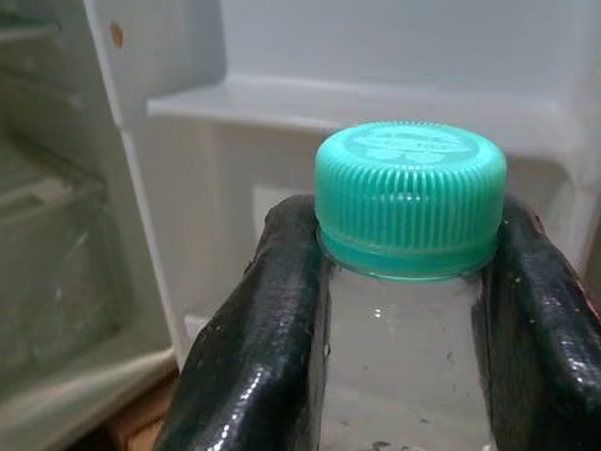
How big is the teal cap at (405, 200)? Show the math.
Real size ≈ 2.9 cm
Edge pixels: (316, 200), (502, 200)
Apparent size = 502 - 316 = 186 px
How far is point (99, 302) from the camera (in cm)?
64.1
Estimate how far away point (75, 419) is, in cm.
56.9
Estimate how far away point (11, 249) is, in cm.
52.8
